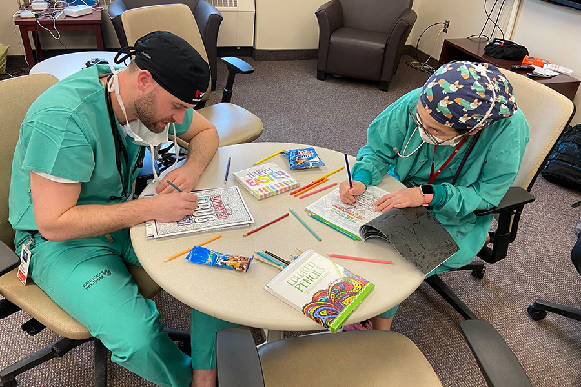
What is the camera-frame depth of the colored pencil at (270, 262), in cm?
110.3
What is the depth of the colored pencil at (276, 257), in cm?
111.6
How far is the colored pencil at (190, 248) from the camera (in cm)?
112.7
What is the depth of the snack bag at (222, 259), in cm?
108.2
